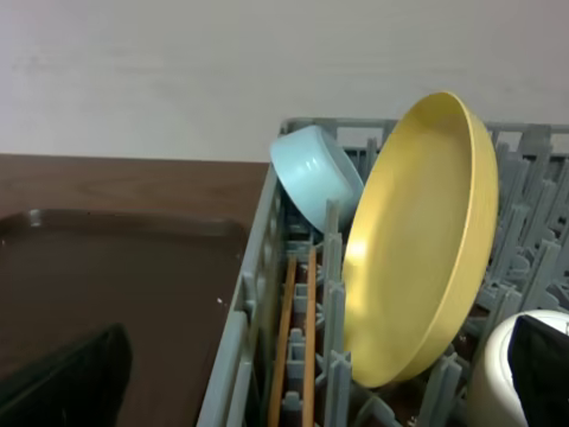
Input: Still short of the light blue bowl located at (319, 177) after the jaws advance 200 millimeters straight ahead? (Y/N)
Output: Y.
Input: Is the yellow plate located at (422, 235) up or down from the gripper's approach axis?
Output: Down.
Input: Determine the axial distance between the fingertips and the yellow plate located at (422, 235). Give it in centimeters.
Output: 16.8 centimeters.
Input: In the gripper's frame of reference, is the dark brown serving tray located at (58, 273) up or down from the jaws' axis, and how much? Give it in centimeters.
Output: Down 13.8 centimeters.
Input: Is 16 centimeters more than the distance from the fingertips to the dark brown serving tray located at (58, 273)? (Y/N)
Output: N.
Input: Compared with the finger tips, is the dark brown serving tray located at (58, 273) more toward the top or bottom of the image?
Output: Top.
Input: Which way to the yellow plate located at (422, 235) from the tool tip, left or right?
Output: Right.
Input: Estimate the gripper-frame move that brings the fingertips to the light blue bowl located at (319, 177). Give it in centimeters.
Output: Right 0.5 centimeters / down 4.5 centimeters / forward 25.8 centimeters.
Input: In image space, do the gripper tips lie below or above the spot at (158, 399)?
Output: Above.
